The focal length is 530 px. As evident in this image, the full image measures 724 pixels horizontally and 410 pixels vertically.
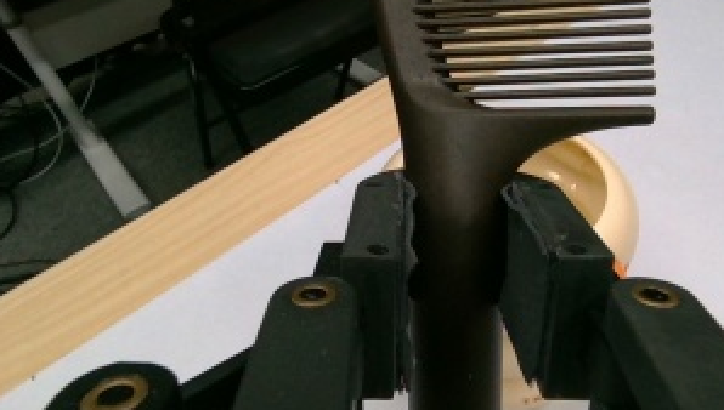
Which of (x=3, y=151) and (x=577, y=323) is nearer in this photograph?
(x=577, y=323)

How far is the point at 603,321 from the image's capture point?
72 millimetres

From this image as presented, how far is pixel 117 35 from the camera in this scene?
1.479 metres

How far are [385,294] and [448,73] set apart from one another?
0.050 m

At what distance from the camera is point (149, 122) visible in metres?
1.683

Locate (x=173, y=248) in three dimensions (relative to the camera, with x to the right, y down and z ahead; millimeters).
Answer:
(-124, 30, 367)

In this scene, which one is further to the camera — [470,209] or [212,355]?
[212,355]

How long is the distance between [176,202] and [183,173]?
1135mm

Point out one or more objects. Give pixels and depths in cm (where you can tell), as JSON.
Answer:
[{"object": "cup", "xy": [589, 197]}, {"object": "comb", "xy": [455, 166], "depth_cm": 9.8}]

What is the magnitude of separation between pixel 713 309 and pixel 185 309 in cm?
27.7

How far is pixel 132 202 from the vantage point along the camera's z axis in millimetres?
1372

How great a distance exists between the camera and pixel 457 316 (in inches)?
3.89

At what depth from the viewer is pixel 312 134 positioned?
431 mm

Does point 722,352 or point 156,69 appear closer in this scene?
point 722,352

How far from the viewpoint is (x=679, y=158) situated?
0.320 meters

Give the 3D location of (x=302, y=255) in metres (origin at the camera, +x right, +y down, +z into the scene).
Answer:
(-0.034, 0.030, 0.314)

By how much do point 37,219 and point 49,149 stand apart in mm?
292

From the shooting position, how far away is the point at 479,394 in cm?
10.1
